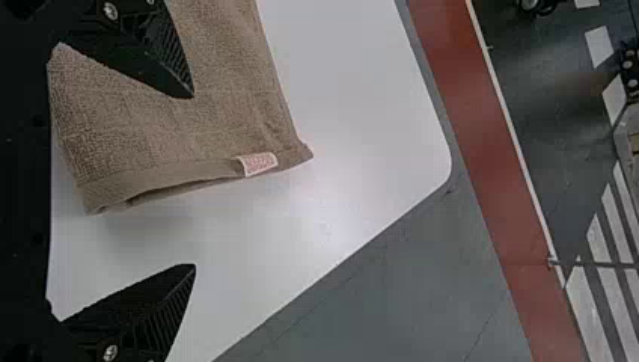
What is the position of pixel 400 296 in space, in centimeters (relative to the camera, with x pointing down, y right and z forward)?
(54.0, 35.0, 150.9)

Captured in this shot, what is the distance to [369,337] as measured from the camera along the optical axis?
1.361 meters

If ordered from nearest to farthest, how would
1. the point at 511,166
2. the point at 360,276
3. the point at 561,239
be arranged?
the point at 360,276
the point at 511,166
the point at 561,239

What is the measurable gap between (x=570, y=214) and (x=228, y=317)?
3876 millimetres

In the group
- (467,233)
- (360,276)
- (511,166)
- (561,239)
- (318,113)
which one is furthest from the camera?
(561,239)

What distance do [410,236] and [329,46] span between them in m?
1.408

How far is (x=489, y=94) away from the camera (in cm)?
247.7

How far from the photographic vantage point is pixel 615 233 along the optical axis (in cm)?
410.6

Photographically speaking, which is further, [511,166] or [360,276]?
[511,166]

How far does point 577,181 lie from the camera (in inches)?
139.58

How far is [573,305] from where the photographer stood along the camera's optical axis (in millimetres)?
2845

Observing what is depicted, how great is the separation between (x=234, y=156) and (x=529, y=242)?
281.5cm

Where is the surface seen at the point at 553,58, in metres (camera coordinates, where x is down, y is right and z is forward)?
(-1.410, 2.663, 3.762)

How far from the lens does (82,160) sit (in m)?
0.192

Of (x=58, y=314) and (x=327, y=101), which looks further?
(x=327, y=101)

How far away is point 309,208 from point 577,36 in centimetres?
608.0

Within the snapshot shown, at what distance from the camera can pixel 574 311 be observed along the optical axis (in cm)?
284.0

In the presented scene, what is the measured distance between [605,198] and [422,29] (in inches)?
147.98

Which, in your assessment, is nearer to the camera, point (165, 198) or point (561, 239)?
point (165, 198)

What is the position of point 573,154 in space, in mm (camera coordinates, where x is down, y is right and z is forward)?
(-278, 2769, 3604)

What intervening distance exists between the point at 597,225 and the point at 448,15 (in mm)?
3150

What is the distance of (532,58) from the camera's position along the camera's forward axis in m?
3.272

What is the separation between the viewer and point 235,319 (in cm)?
24.0
